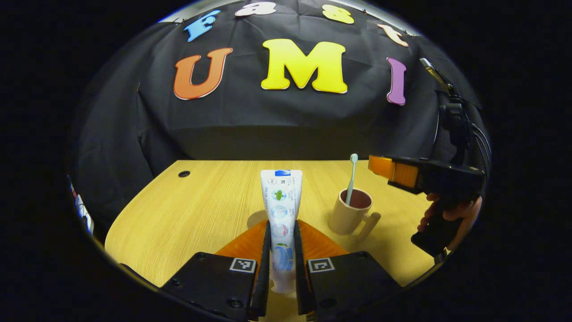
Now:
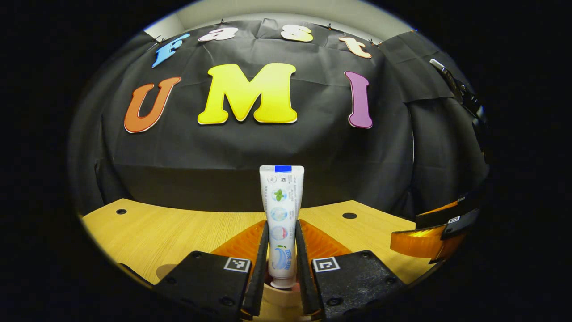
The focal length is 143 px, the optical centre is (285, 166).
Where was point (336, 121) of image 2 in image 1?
[377, 96]
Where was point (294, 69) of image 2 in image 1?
[344, 49]
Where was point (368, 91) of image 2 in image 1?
[405, 75]
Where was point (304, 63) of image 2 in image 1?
[350, 44]
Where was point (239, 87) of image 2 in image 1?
[297, 60]
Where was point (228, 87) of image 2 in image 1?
[286, 59]
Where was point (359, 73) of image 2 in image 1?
[398, 59]
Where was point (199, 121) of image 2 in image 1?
[263, 86]
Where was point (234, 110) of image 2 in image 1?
[295, 79]
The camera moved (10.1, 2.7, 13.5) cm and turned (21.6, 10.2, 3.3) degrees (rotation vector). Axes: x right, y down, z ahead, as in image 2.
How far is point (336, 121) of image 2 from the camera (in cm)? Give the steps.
In image 1: (377, 96)
Lens distortion: too large to triangulate
Depth by eye ≈ 49.9 cm
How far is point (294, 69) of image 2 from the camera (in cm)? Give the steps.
In image 1: (344, 49)
Lens distortion: too large to triangulate
Depth by eye ≈ 44.9 cm
